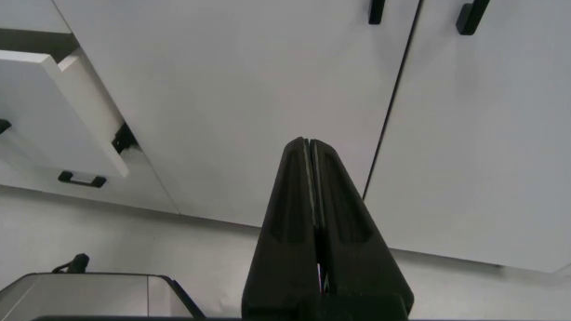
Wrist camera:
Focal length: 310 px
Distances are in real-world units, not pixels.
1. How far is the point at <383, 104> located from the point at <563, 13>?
About 177 millimetres.
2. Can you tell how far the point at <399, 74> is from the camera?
About 341 millimetres.
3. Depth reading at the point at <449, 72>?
About 328 millimetres.
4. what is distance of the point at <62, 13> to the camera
About 345 millimetres.
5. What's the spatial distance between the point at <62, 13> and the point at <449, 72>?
About 440 millimetres.
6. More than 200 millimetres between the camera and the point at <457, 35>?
Yep.
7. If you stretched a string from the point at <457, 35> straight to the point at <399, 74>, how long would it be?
About 66 millimetres.
